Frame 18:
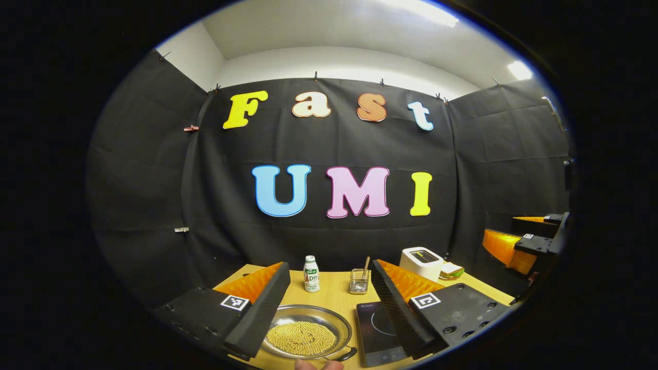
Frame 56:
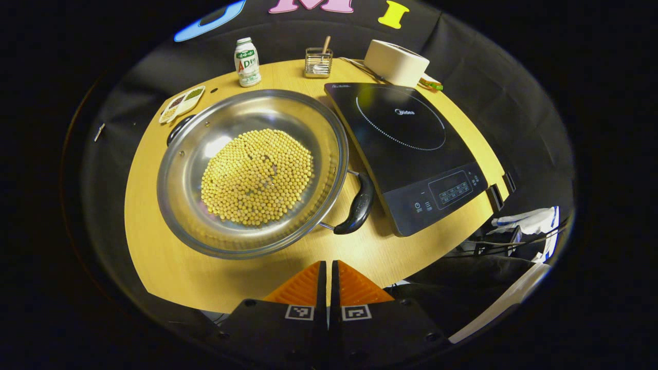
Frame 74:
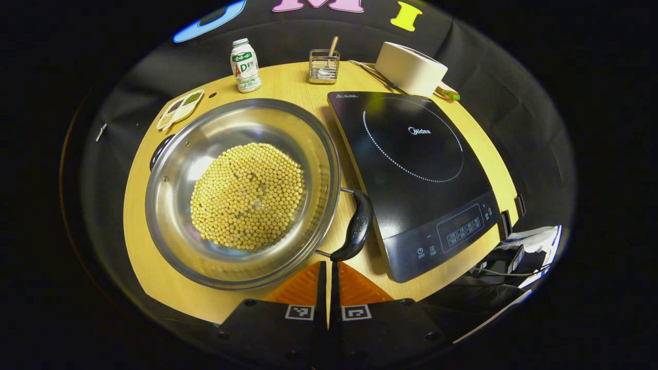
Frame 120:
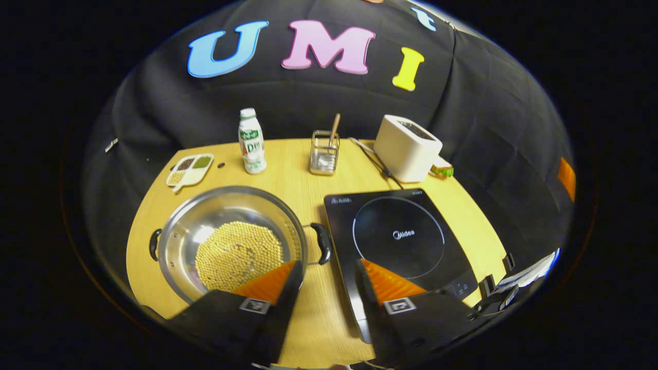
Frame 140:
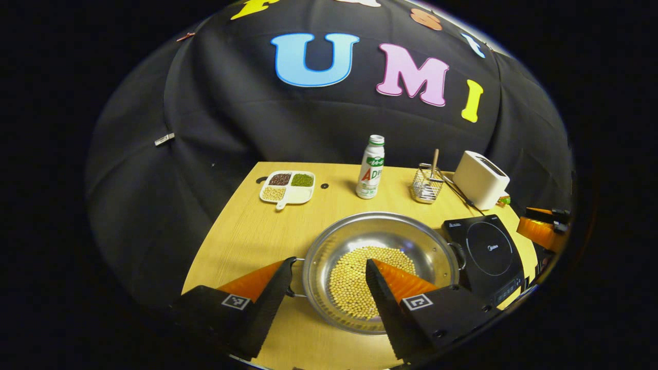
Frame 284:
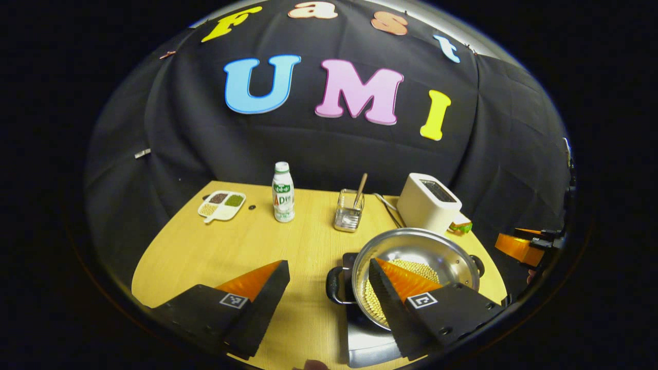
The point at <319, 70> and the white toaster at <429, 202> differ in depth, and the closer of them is the white toaster at <429, 202>.
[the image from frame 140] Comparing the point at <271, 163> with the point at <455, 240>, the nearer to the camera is the point at <455, 240>.
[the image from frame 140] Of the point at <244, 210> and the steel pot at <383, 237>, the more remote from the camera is the point at <244, 210>.
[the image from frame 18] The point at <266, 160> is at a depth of 88.4cm.
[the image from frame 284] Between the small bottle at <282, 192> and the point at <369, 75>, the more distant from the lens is the point at <369, 75>.
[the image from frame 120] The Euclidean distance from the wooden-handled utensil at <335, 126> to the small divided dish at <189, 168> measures 49.7cm.
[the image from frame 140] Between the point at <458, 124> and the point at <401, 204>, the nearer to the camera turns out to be the point at <401, 204>.
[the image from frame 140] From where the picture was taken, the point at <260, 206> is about 43.2cm away.
